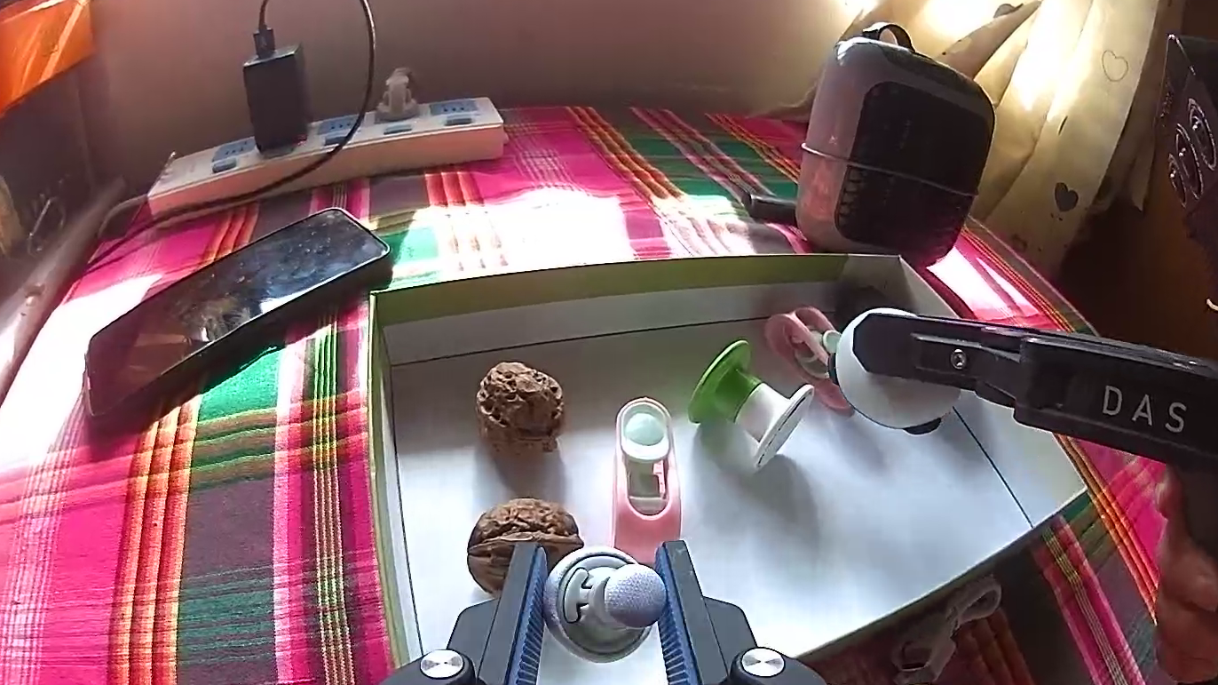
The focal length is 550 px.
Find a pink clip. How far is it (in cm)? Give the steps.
Location: (644, 488)
Endpoints: (614, 480), (677, 482)
Apparent size = √((677 − 614)² + (482 − 480)²) = 63 px
Real size ≈ 1.8 cm
Depth = focal length × real size / apparent size = 550 × 1.8 / 63 = 15.7 cm
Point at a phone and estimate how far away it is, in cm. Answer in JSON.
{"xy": [215, 319], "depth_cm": 19.4}
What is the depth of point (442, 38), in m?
0.387
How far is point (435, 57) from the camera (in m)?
0.398
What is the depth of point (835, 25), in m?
0.459
